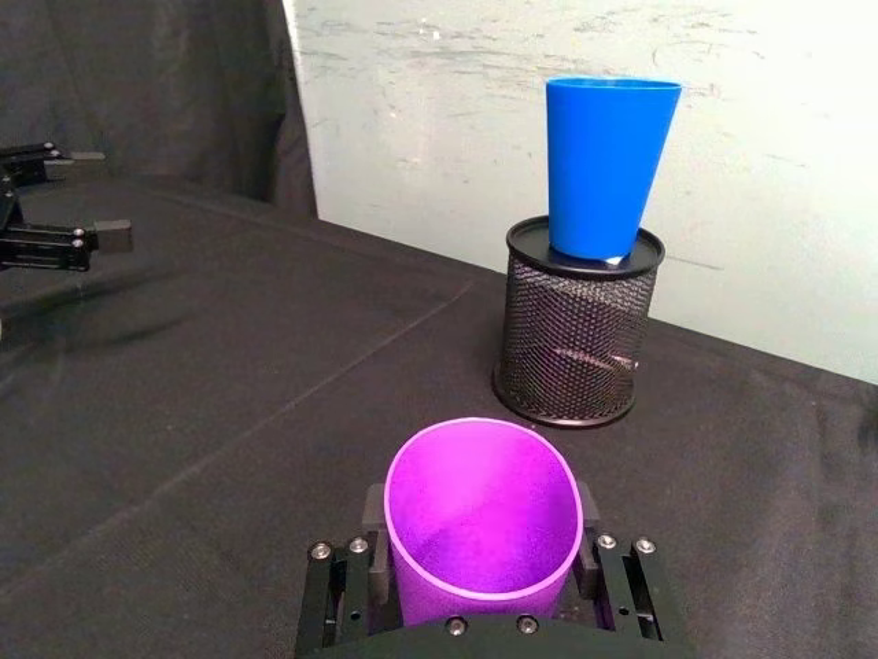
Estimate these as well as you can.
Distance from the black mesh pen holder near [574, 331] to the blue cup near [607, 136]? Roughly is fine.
approx. 10 centimetres
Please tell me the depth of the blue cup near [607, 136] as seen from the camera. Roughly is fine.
approx. 24 centimetres
